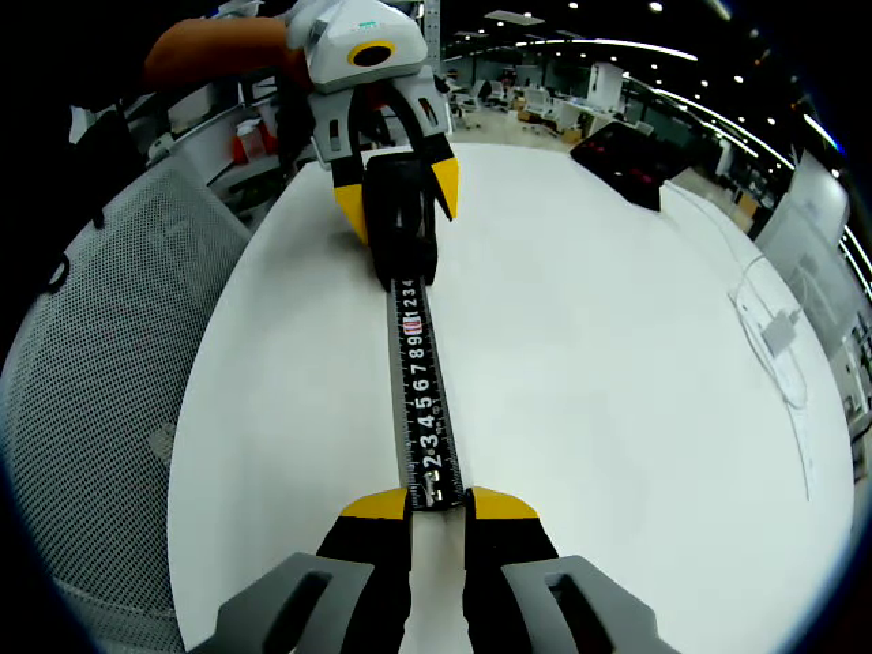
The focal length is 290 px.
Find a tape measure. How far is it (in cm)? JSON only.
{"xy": [433, 483], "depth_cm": 11.6}
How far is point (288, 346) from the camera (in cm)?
17.0
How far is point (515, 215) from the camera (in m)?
0.261
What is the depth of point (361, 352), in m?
0.169
